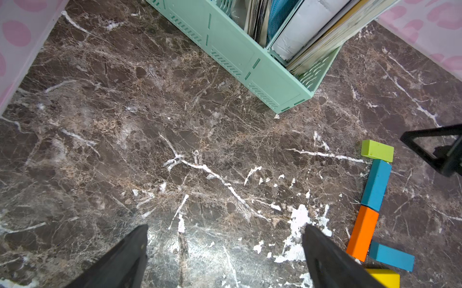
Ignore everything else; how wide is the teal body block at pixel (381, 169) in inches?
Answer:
1.3 inches
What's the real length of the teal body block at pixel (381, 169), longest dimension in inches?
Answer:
3.6 inches
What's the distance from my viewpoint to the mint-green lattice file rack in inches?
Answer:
8.7 inches
